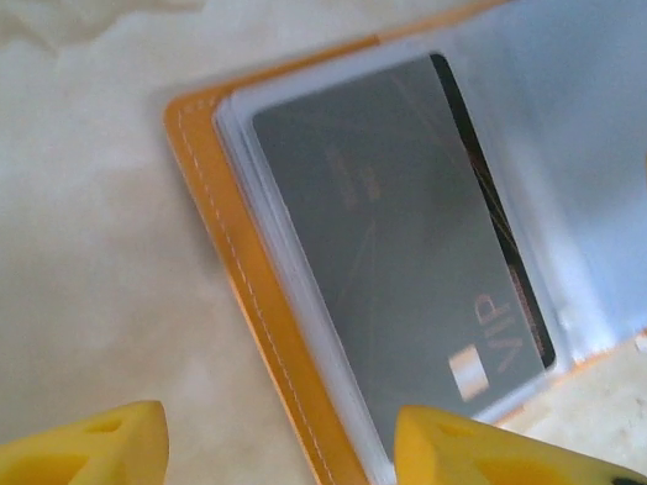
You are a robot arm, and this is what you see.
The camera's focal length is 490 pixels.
(1) Considering only horizontal position, should the card holder at (577, 233) be moved right or left to be centred in the frame?
Solution: left
(2) As seen in the frame, should the card holder at (577, 233) be carried up or down to reach the grey-black credit card?
Solution: up
(3) Which horizontal direction in the frame leads the grey-black credit card to the card holder at (577, 233)?
Solution: right
